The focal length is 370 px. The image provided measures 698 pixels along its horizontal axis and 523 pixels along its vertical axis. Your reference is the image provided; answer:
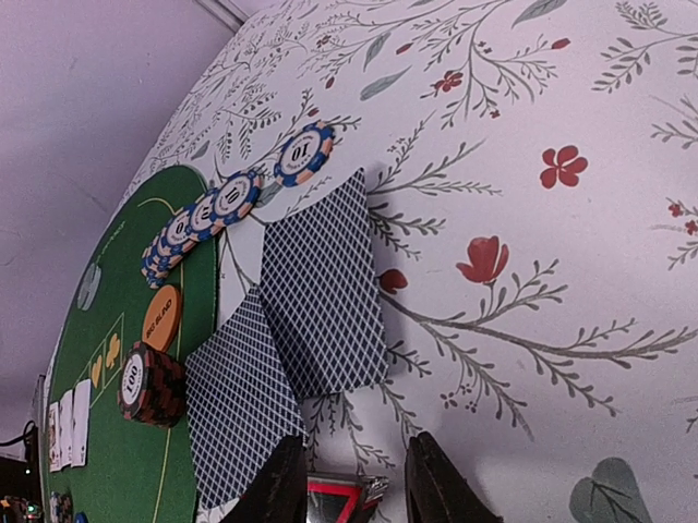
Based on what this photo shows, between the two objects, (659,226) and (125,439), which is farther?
(125,439)

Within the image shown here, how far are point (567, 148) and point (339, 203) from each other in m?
0.090

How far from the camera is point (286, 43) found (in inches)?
11.45

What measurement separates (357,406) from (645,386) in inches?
3.35

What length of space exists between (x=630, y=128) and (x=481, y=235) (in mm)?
63

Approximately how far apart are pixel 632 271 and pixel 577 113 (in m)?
0.058

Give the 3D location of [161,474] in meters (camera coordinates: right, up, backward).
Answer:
(-0.104, -0.118, -0.162)

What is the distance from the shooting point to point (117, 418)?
0.220 m

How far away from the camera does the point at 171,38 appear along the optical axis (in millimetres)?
448

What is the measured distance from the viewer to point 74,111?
0.412m

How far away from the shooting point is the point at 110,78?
0.424 meters

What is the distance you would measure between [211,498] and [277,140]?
19.8 cm

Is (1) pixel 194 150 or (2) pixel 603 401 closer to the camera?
(2) pixel 603 401

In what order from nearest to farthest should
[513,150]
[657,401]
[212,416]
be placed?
1. [657,401]
2. [513,150]
3. [212,416]

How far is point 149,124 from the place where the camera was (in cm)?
49.2

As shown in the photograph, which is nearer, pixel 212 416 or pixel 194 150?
pixel 212 416

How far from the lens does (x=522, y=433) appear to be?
8.1 centimetres

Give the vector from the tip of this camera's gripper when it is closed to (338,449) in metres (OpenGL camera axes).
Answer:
(-0.005, -0.010, -0.018)

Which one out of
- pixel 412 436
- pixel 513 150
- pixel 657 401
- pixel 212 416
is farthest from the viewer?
pixel 212 416

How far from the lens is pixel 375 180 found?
149mm

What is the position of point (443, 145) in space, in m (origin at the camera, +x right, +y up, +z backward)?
(0.035, 0.043, -0.134)

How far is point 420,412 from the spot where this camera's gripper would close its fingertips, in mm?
22

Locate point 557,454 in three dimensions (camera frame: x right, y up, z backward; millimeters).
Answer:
(51, -48, -73)

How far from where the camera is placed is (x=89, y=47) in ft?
1.255

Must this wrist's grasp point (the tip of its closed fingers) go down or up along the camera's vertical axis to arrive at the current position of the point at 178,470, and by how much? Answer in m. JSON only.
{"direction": "down", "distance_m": 0.056}

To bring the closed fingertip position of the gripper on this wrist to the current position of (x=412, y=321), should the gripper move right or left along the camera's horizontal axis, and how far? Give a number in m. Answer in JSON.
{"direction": "right", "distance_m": 0.018}
